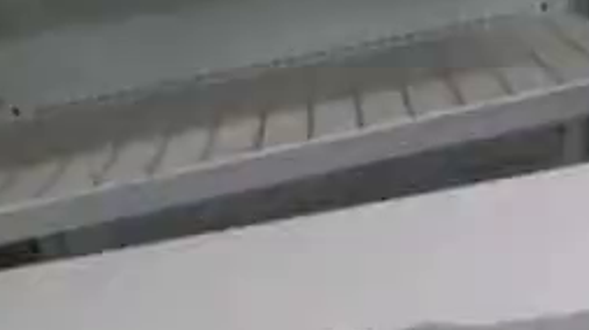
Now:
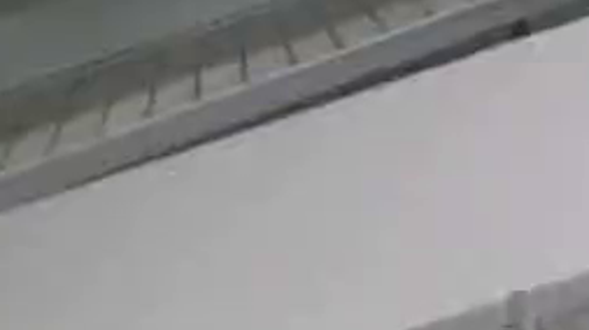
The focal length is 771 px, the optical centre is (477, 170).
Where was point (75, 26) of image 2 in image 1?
[151, 48]
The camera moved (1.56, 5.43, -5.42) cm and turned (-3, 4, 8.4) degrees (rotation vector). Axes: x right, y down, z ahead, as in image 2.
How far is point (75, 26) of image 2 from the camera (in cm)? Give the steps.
In image 1: (151, 48)
Lens distortion: small
With the camera's turn undone = (151, 48) rotated by (3, -4, -8.4) degrees = (64, 57)
Shift in y = 57 − 26 = 31 px
Pixels from centre = 57 − 170 = -113 px
Depth = (focal length × move down − pixels from centre × move ahead) / shift = (771 × 5.43 − (-113) × (-5.42)) / 31 = (4186.53 − 612.46) / 31 = 3574.07 / 31 = 115.3 cm
